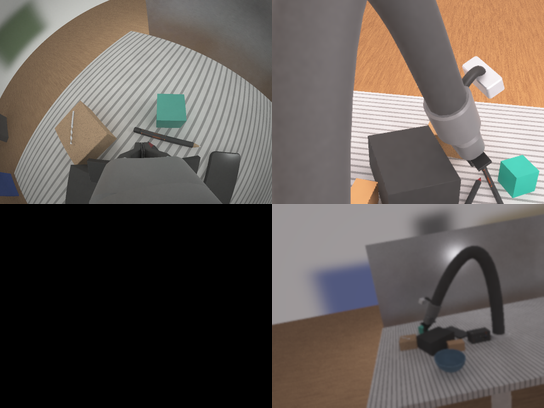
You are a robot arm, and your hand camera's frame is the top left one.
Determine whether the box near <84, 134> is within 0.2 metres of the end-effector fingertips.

Yes.

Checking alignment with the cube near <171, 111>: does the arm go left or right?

right

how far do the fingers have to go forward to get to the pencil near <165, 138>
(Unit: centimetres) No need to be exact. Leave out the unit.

3

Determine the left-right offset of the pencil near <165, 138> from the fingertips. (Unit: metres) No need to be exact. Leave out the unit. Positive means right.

0.04

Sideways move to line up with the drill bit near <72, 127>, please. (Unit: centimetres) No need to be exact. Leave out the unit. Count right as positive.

-11

